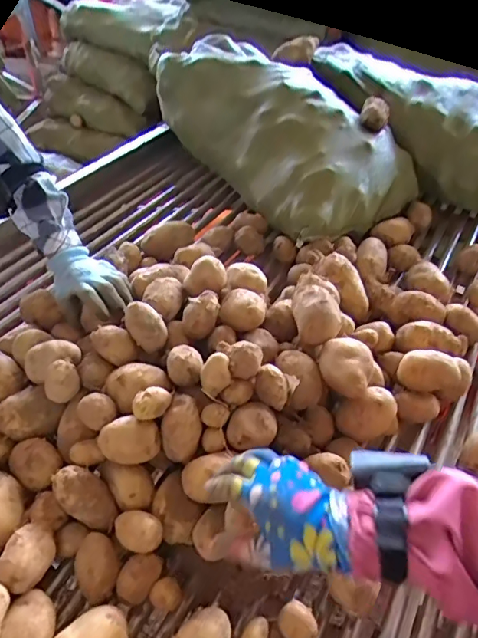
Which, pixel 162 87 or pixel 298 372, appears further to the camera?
pixel 162 87

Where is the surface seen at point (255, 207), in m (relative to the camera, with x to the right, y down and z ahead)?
(0.037, -0.248, 1.112)

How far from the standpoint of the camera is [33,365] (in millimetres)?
679

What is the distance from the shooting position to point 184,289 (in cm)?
76.8

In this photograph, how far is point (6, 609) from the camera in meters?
0.47

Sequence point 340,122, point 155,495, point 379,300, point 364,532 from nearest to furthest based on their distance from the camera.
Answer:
point 364,532, point 155,495, point 379,300, point 340,122

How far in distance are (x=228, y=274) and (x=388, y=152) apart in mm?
553

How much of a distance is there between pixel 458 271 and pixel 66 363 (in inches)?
31.80

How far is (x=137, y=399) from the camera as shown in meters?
0.58

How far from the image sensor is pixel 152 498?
582 millimetres

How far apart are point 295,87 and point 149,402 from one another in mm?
918

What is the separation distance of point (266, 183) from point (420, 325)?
47.7 centimetres

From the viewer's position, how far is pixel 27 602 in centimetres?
49.3

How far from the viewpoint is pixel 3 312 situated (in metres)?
0.88

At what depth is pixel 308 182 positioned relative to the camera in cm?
101.0

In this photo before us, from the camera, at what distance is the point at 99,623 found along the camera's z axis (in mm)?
468

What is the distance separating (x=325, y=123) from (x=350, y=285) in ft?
1.41

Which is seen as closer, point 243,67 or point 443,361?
point 443,361

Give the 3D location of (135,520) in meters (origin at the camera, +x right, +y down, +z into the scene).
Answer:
(-0.111, 0.214, 0.533)

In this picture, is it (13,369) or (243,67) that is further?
(243,67)

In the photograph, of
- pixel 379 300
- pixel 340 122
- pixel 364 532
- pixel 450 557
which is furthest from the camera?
pixel 340 122

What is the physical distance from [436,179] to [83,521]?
3.824 ft

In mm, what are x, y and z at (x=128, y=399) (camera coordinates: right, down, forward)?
(-135, 98, 611)
